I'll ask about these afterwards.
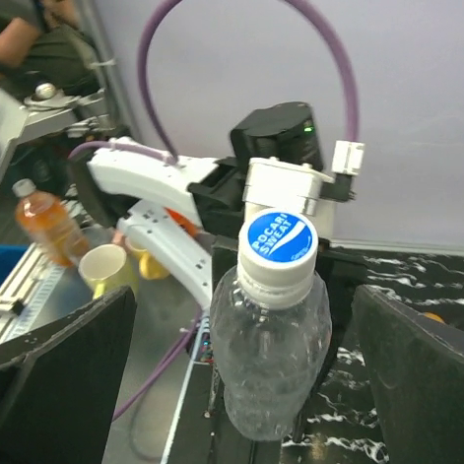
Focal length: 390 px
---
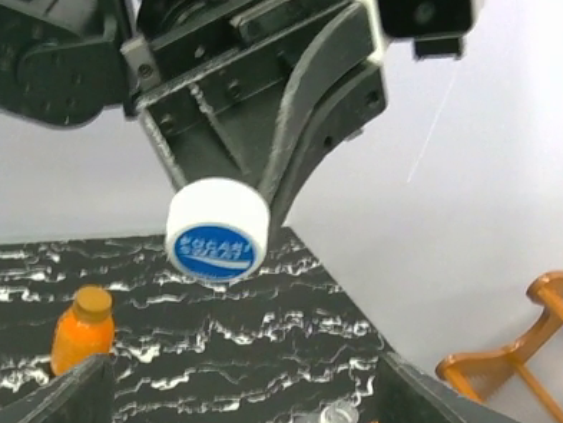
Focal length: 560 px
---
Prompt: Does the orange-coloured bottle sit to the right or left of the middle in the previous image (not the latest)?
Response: left

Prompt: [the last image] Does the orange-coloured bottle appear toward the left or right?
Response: left

